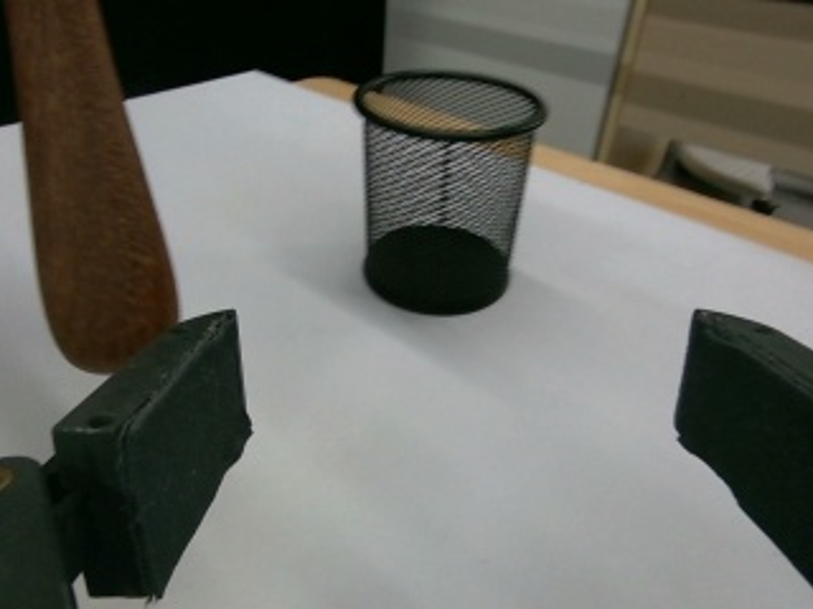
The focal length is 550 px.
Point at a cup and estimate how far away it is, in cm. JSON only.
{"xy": [430, 201], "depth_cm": 24.6}
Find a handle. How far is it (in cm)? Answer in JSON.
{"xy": [110, 295], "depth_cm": 12.5}
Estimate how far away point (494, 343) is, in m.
0.269
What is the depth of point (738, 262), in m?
0.339
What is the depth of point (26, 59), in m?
0.114
